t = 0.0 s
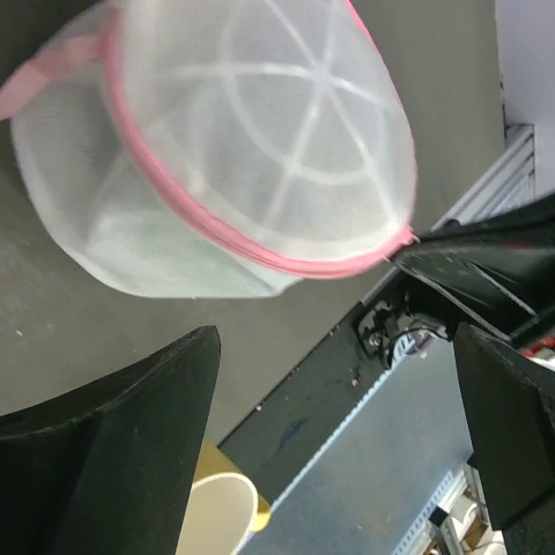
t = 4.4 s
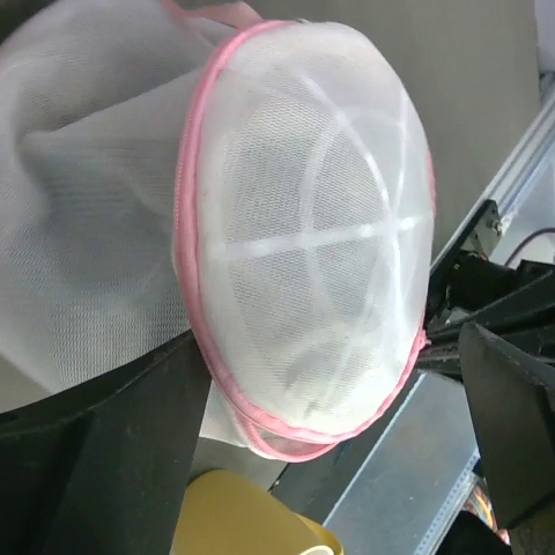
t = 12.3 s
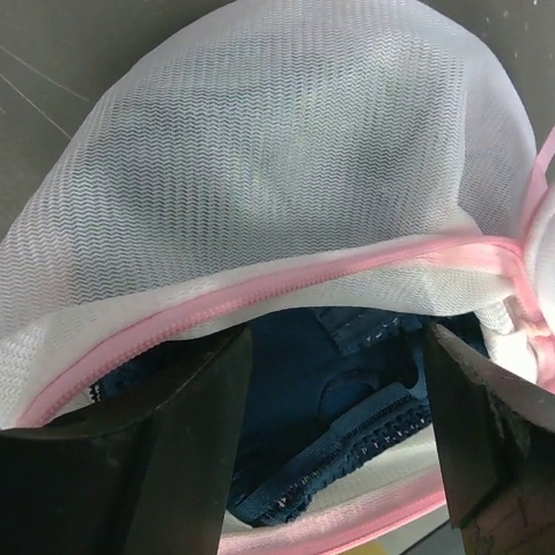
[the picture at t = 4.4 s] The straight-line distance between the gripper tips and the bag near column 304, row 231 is 0.039 m.
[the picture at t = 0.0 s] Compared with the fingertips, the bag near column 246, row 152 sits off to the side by 0.036 m to the left.
